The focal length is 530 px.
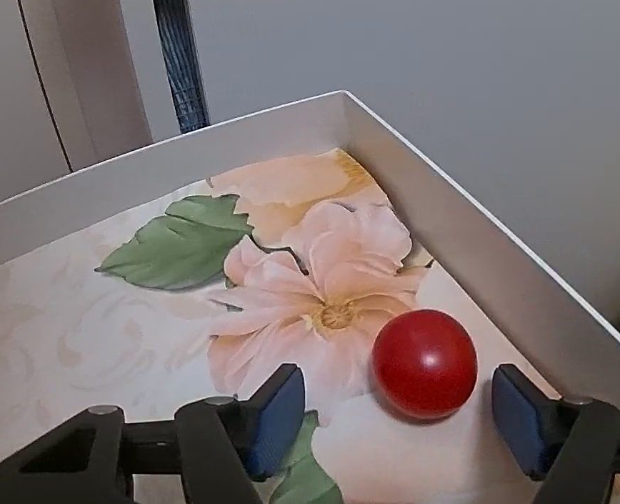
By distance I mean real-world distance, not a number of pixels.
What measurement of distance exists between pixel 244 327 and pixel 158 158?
90mm

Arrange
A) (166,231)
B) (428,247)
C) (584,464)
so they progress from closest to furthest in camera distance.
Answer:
(584,464) < (428,247) < (166,231)

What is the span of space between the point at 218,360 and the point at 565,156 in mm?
431

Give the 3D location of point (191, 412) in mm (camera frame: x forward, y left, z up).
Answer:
(96, 23, -30)

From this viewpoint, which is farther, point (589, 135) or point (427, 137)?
point (589, 135)

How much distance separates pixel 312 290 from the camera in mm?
205

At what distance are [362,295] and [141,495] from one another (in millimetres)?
108

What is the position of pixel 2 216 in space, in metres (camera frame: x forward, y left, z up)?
(0.217, 0.143, 0.015)

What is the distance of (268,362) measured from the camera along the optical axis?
7.16 inches

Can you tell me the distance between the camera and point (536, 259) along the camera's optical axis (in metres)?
0.146

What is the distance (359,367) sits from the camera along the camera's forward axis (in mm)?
176

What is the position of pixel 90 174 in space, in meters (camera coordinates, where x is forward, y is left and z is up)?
(0.224, 0.100, 0.034)

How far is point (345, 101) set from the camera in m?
0.246

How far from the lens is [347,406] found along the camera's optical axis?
0.540 ft

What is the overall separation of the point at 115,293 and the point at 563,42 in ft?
1.285

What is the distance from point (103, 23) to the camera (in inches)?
37.03

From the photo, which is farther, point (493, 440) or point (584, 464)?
point (493, 440)

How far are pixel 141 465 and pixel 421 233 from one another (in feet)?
0.507

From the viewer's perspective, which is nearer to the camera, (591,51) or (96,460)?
(96,460)

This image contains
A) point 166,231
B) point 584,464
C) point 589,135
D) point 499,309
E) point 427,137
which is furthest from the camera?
point 589,135

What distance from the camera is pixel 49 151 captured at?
3.444ft

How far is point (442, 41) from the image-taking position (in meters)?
0.344

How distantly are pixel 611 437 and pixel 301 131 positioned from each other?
0.206 meters
